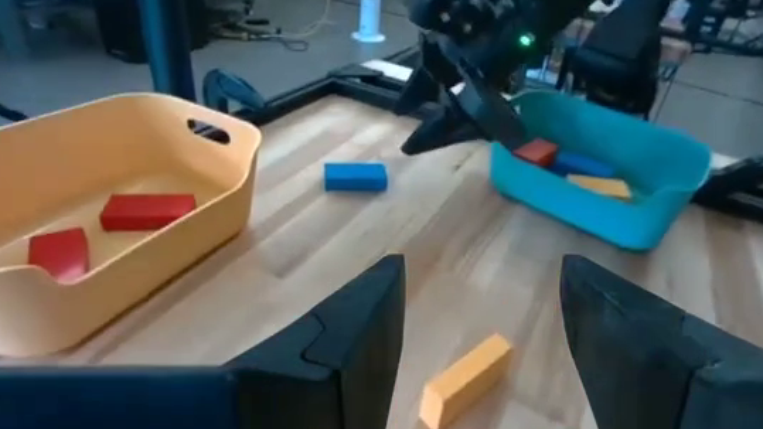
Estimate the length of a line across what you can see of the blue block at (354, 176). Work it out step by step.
True size ≈ 5.9 cm
Opposite edges: (324, 176), (387, 176)
Size in the image = 387 - 324 = 63 px
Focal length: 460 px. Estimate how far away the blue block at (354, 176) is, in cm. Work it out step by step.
Depth = focal length · true size / size in the image = 460 · 5.9 / 63 = 43.1 cm
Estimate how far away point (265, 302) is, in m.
0.317
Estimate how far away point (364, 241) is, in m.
0.386
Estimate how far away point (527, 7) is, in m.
0.341
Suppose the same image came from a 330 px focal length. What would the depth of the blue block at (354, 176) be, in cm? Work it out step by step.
Depth = focal length · true size / size in the image = 330 · 5.9 / 63 = 30.9 cm
